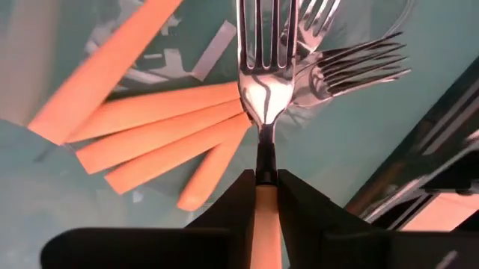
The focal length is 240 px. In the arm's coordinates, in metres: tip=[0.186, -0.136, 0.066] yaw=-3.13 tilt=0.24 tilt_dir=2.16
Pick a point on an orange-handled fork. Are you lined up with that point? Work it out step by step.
Orange-handled fork: pixel (263, 89)
Where the gripper would land: (264, 179)
Error right in the image ≈ 0.000 m
Error up in the image ≈ 0.038 m
Image right, in the arm's axes = (cos(yaw), sin(yaw)) = (cos(-3.13), sin(-3.13)) = (-1.000, -0.012)
Image up, in the arm's axes = (-sin(yaw), cos(yaw)) = (0.012, -1.000)
Move = error right × image right + error up × image up = 0.000 × (-1.000, -0.012) + 0.038 × (0.012, -1.000) = (0.000, -0.038) m
Goal = tip + move = (0.186, -0.136) + (0.000, -0.038) = (0.186, -0.174) m
Length of the move = √(0.000² + (-0.038)²) = 0.038 m
Lined up (within 0.02 m)? 0.038 ≥ 0.02, so no
